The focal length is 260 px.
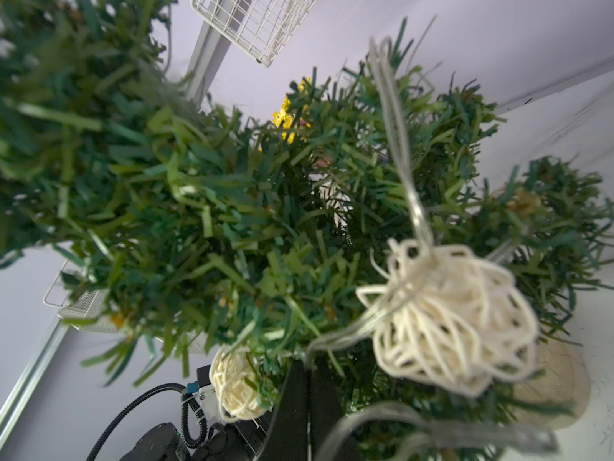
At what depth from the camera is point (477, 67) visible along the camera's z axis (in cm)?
37.2

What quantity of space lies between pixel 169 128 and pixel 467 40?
439mm

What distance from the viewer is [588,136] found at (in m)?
0.289

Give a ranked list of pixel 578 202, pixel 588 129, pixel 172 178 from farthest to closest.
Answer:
pixel 588 129, pixel 578 202, pixel 172 178

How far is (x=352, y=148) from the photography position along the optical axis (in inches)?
3.65

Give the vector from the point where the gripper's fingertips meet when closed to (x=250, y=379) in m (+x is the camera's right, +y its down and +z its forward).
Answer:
(-0.026, 0.013, 0.021)

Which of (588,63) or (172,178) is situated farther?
(588,63)

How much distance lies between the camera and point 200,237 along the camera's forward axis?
2.91 inches

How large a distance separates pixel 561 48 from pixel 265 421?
597 millimetres

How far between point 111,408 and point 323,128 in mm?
721

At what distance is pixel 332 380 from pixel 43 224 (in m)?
0.086

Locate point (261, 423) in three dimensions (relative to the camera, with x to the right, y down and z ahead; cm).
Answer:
(-6.5, 25.2, 36.5)

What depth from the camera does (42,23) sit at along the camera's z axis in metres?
0.057

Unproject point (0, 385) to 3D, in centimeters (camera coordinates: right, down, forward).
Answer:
(-55.1, 26.0, 46.6)

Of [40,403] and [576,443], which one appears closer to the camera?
[576,443]

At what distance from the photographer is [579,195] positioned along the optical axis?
0.322 ft

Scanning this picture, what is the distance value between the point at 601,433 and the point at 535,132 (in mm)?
305

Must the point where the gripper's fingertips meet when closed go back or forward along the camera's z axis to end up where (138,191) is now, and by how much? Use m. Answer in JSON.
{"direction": "back", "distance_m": 0.029}

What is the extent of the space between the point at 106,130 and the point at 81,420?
0.713 m

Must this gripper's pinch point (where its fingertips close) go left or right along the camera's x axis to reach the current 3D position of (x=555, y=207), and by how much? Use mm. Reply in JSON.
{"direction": "right", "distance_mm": 94}

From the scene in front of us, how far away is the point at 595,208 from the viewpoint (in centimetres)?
9.8

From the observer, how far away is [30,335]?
49.0 centimetres

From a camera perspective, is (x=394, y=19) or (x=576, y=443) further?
(x=394, y=19)

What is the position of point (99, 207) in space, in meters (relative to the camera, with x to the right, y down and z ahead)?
(-0.052, -0.006, 0.065)

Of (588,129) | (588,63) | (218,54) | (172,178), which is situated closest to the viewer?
(172,178)

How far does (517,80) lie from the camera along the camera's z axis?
369mm

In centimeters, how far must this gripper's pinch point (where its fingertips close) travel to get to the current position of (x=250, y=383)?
3.5
